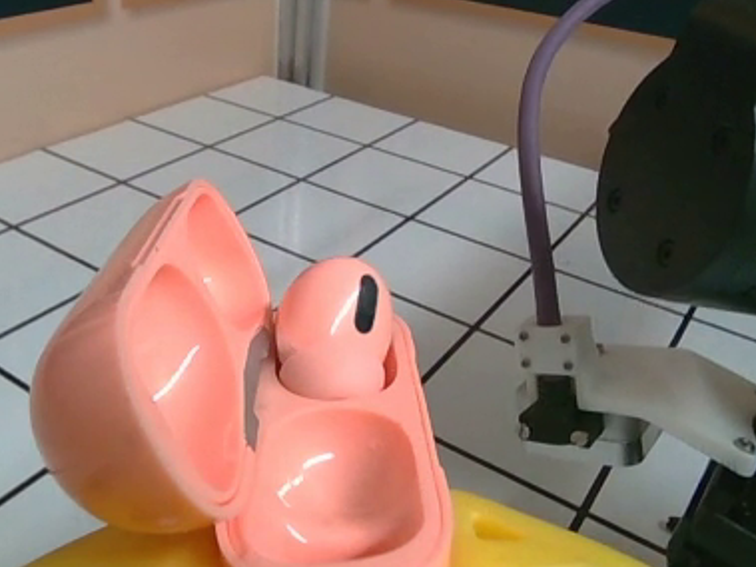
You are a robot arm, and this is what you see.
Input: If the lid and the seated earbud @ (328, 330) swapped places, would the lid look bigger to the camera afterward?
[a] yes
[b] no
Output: [b]
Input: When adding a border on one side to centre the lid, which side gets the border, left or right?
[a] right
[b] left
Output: [b]
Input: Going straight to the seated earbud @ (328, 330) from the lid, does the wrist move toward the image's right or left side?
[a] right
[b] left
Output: [a]
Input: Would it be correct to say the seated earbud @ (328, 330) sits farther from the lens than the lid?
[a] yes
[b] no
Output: [a]
